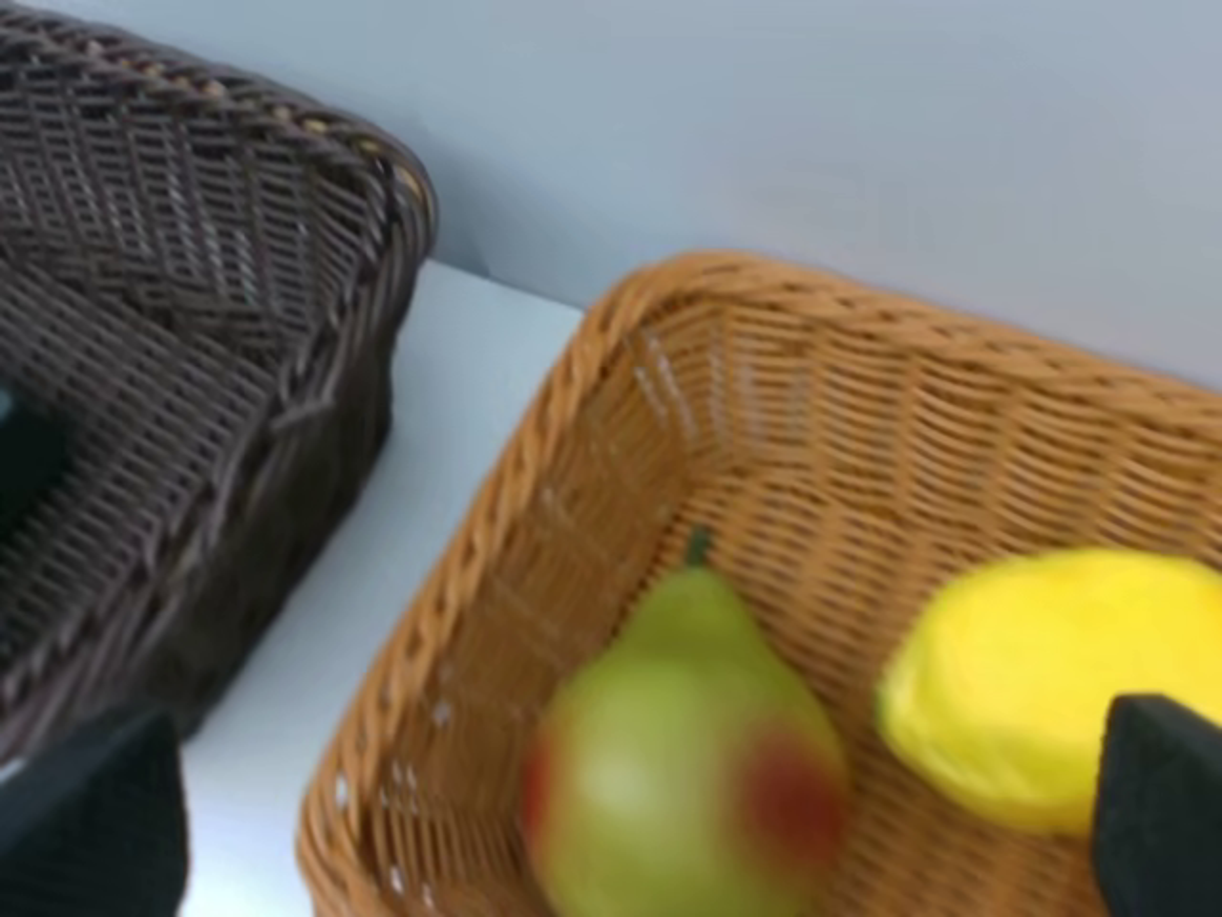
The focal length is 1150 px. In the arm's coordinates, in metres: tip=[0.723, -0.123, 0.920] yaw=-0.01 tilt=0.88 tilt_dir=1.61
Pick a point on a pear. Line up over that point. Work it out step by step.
Pear: pixel (688, 747)
Going straight down, the gripper lands at: (670, 909)
Gap right in the image ≈ 0.005 m
Gap up in the image ≈ 0.028 m
Image right, in the arm's axes = (cos(yaw), sin(yaw)) = (cos(-0.01), sin(-0.01)) = (1.000, -0.010)
Image up, in the arm's axes = (-sin(yaw), cos(yaw)) = (0.010, 1.000)
Move = gap right × image right + gap up × image up = 0.005 × (1.000, -0.010) + 0.028 × (0.010, 1.000) = (0.005, 0.028) m
Goal = tip + move = (0.723, -0.123) + (0.005, 0.028) = (0.728, -0.095) m
Length of the move = √(0.005² + 0.028²) = 0.028 m
Lined up before moving (within 0.02 m)? 0.028 ≥ 0.02, so no
